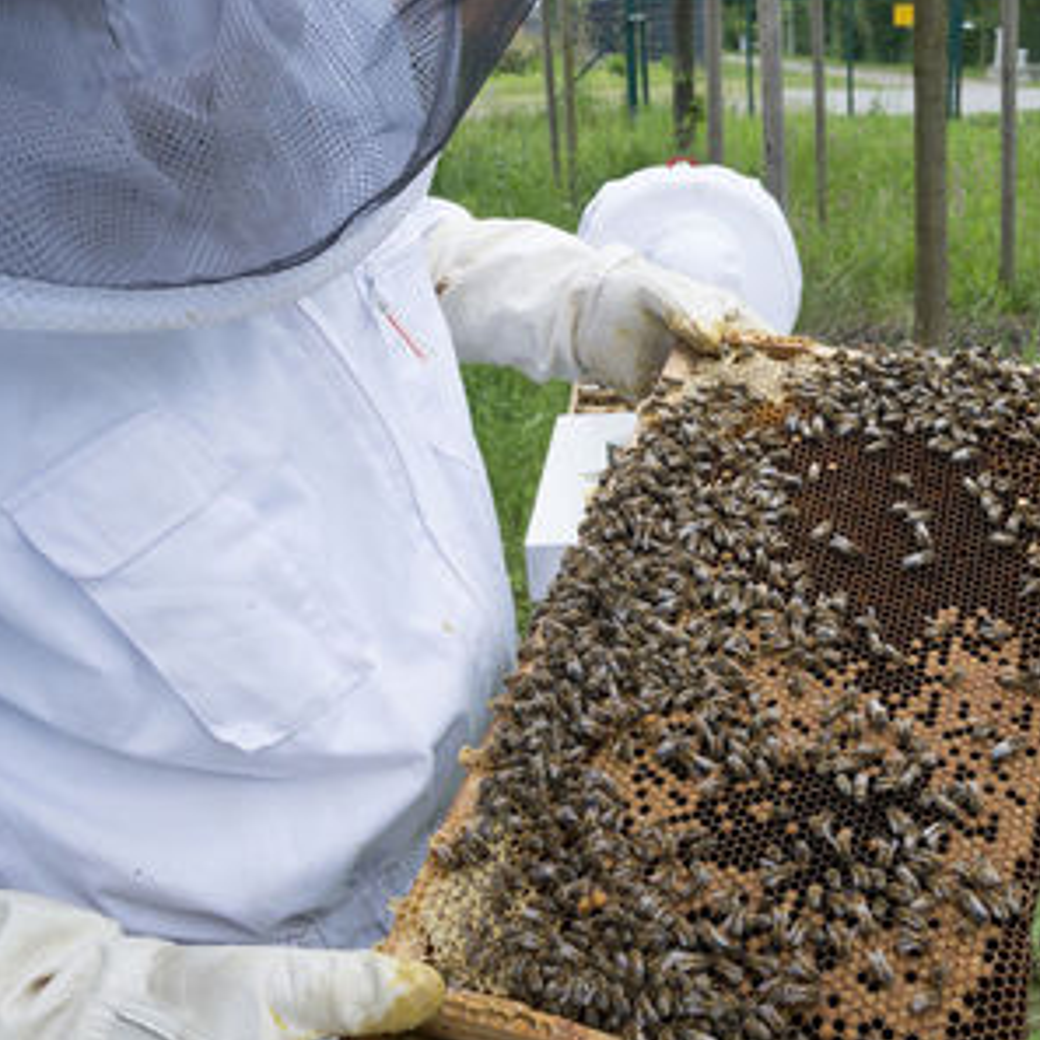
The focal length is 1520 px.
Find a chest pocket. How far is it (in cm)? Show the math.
Pixel: (197, 576)
Endpoints: (75, 453), (327, 709)
Size in pixels = sqrt((327 - 75)**2 + (709 - 453)**2) = 359 px
Actual size ~ 16.5 cm
Distance from the camera = focal length * actual size / size in pixels = 1520 * 16.5 / 359 = 69.9 cm
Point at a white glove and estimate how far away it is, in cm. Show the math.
Pixel: (569, 302)
Endpoints: (432, 271), (765, 327)
Size in pixels = sqrt((765 - 432)**2 + (327 - 271)**2) = 338 px
Actual size ~ 23.4 cm
Distance from the camera = focal length * actual size / size in pixels = 1520 * 23.4 / 338 = 105.2 cm
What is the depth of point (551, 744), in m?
0.769
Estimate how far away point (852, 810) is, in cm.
75.1
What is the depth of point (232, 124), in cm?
64.8
